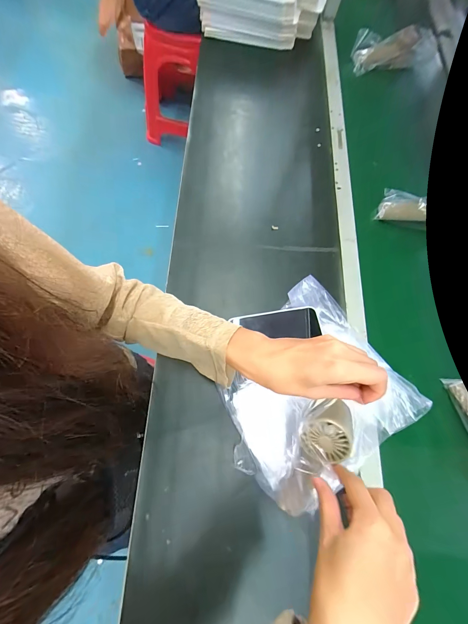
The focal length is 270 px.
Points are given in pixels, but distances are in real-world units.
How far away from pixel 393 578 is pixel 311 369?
15.3 cm

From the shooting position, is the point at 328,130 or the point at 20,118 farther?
the point at 20,118

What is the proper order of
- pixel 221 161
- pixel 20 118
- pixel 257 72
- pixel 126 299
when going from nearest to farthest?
1. pixel 126 299
2. pixel 221 161
3. pixel 257 72
4. pixel 20 118

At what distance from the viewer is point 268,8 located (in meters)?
0.559

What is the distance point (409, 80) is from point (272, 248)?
2.021ft

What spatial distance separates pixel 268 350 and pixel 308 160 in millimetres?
452

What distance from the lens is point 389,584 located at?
19.1cm

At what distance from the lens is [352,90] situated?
26.54 inches

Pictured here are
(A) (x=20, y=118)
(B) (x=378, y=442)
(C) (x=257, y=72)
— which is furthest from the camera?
(A) (x=20, y=118)

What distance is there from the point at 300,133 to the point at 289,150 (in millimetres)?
51

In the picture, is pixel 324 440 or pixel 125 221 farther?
pixel 125 221

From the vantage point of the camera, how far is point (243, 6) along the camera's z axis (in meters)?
0.574

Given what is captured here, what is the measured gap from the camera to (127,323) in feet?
1.106

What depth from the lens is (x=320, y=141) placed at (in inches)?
22.53

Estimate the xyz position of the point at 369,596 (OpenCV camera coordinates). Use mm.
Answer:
(93, 195, 188)

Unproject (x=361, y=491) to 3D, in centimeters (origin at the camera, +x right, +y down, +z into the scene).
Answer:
(11.4, 16.0, 24.5)

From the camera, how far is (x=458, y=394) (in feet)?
1.368

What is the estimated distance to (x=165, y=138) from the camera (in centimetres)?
138.7

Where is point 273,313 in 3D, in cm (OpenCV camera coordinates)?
(6.4, 0.3, 44.4)

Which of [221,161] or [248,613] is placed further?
[221,161]

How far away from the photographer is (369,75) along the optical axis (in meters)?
0.662

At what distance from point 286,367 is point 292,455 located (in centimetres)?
15.2

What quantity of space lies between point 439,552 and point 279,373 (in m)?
0.383
